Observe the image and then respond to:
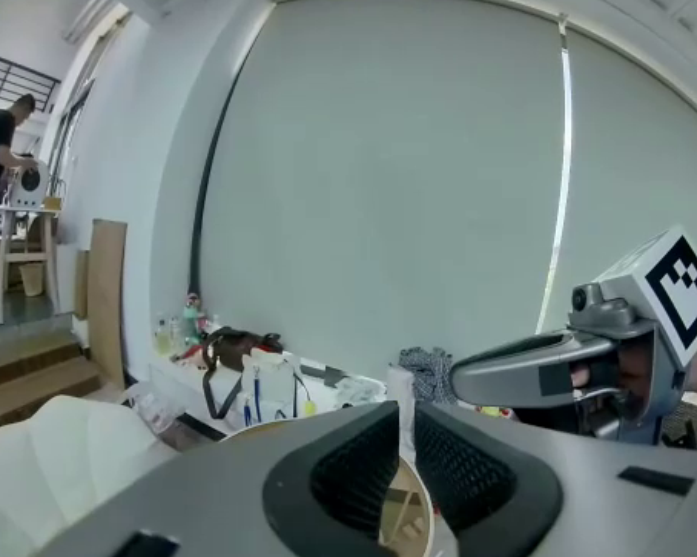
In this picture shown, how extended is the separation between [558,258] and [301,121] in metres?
1.280

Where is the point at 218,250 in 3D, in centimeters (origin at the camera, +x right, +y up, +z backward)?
(-68.6, 14.4, -120.3)

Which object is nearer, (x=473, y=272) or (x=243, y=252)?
(x=473, y=272)

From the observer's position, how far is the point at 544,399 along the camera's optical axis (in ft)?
0.312

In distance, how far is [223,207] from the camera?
117.4 cm

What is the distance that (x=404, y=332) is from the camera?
902 millimetres

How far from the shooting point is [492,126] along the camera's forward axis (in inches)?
28.60

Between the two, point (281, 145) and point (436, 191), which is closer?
point (436, 191)

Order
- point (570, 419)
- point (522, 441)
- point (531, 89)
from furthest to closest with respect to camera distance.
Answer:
point (531, 89) → point (570, 419) → point (522, 441)

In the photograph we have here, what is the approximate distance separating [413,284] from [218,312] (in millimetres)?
1041

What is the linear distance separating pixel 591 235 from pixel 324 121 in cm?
127.2

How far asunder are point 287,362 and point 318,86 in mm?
1235

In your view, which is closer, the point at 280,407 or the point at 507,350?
the point at 507,350

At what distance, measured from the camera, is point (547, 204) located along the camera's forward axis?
67.7 centimetres

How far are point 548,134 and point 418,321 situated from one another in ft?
3.221

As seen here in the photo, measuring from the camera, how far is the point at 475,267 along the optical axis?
0.792 meters

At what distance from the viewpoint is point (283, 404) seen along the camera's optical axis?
867 millimetres

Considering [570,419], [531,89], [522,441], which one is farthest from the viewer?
[531,89]

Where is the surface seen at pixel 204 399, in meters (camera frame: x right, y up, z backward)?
(-0.671, -0.529, -0.946)

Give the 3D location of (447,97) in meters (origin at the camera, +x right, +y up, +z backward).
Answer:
(0.373, 0.777, -0.776)

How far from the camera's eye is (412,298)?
882 mm

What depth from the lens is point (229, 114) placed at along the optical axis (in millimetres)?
1142

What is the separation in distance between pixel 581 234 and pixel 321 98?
4.270ft
